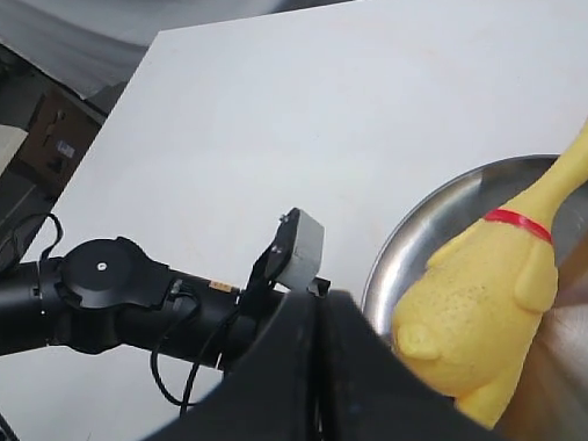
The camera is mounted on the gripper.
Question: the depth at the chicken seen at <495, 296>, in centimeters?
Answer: 33.9

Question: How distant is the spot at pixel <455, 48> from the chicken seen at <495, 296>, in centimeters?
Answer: 37.8

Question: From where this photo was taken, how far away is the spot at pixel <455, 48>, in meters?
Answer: 0.628

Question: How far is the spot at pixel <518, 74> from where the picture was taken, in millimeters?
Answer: 555

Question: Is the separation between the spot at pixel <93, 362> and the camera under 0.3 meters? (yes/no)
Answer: No.

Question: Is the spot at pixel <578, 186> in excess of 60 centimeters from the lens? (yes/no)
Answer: No.

